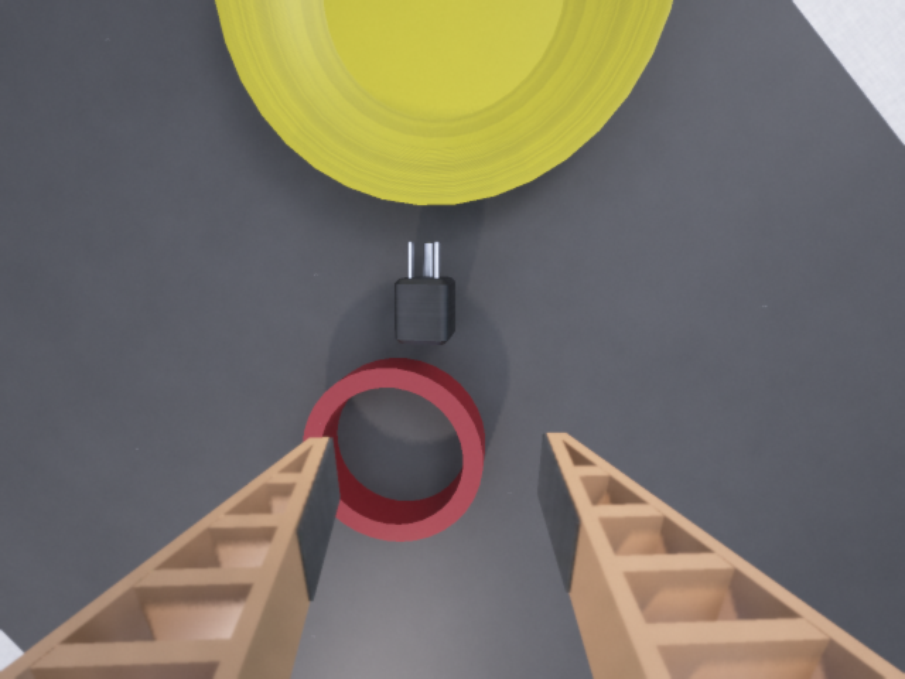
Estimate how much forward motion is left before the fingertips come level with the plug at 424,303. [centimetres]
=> about 11.3 cm
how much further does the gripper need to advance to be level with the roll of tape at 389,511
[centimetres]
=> about 11.1 cm
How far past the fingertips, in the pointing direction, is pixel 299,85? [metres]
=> about 0.165 m
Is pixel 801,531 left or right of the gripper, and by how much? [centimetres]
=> 19.1 cm to the right
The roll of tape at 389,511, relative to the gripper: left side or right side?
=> left
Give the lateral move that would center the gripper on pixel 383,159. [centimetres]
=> 2.4 cm to the left
